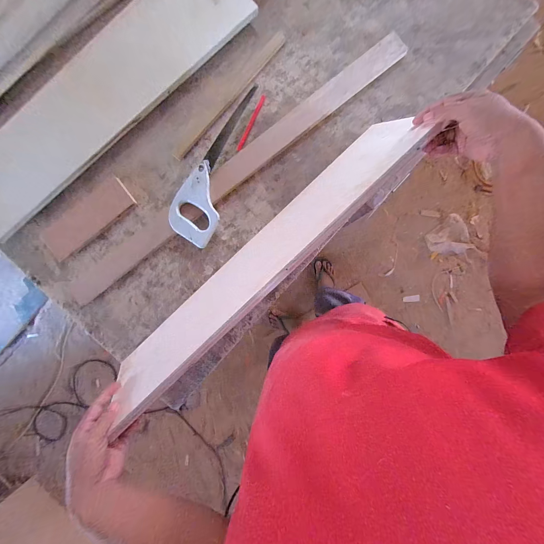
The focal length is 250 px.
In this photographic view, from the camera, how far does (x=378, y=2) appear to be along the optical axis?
1.813 feet

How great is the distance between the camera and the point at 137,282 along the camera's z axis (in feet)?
1.880

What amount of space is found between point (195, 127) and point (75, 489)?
67.3 centimetres

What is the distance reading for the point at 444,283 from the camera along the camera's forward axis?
1.347 m

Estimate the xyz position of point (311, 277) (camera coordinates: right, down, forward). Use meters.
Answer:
(0.215, 0.029, 1.359)

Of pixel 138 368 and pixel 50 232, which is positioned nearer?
pixel 138 368

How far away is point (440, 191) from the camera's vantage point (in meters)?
1.369

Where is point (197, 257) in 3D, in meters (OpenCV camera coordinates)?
(-0.168, -0.032, 0.568)

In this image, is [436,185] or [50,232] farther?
[436,185]

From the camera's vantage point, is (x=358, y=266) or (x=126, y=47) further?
(x=358, y=266)

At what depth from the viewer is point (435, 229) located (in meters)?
1.373

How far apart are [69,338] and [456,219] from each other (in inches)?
89.04

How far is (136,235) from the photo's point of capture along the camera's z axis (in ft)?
1.851

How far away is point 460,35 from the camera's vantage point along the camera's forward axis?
557mm

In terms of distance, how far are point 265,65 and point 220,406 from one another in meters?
0.781

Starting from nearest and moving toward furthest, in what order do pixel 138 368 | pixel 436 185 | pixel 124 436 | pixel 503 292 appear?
pixel 503 292 → pixel 124 436 → pixel 138 368 → pixel 436 185

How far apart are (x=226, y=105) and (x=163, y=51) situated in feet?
0.624

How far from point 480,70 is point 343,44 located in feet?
1.020

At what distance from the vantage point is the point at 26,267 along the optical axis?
574 millimetres

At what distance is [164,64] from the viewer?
579 millimetres

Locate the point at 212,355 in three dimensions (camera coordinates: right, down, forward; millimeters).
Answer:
(-135, 190, 569)

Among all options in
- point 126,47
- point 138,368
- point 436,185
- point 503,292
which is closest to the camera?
point 503,292

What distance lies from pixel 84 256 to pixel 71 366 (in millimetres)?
1285
